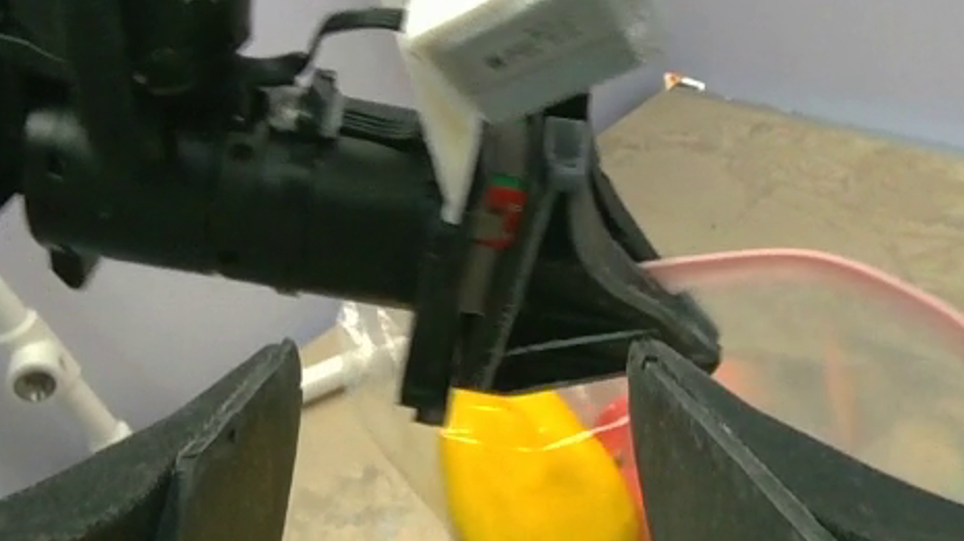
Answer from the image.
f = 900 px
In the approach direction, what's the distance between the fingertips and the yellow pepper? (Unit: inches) 2.2 inches.
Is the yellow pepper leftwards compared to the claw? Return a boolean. False
